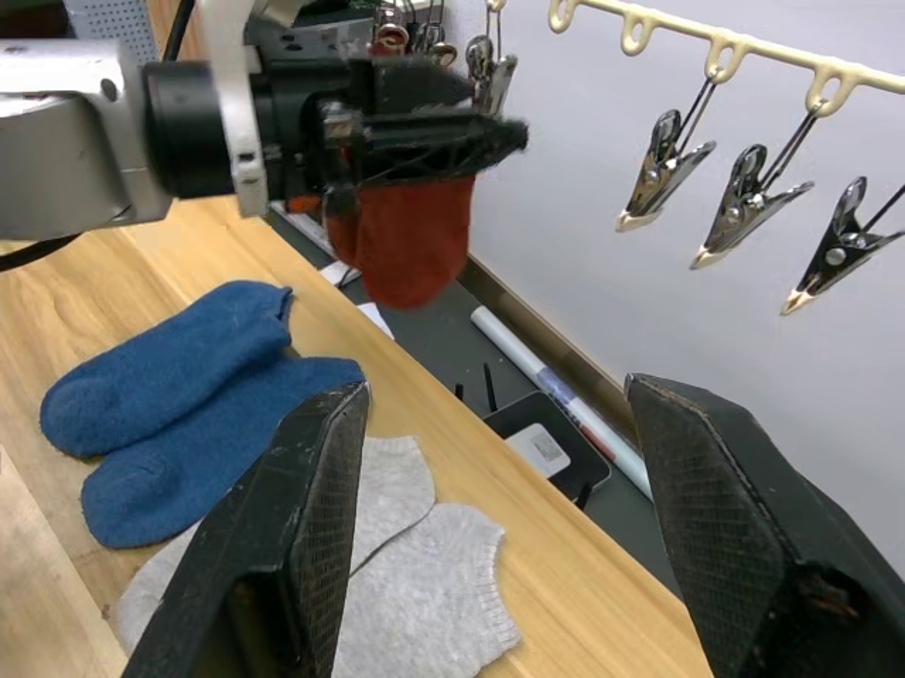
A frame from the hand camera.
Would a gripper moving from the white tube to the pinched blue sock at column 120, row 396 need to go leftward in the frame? Yes
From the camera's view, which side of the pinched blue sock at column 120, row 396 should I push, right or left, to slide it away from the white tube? Right
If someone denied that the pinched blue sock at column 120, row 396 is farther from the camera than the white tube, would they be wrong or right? Right
